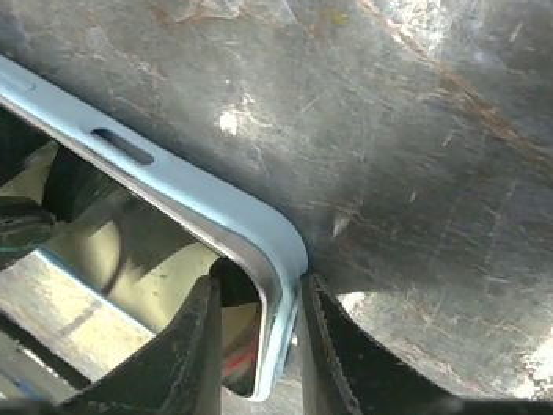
Q: Seen from the camera, which is farther off, the point at (376, 285) or the point at (329, 367)? Reply in plain English.
A: The point at (376, 285) is further.
Q: What's the 3D distance the point at (242, 403) to the case at (183, 187)? I need it in centimetres. Round it. Reply in plain English.
A: Roughly 11cm.
Q: How far is the point at (549, 280) from where the picture was taken? I need it in centimetres. Round it. Reply in plain English.
A: The depth is 11cm.
Q: The case at (183, 187) closer than 20cm to the lens?
A: yes
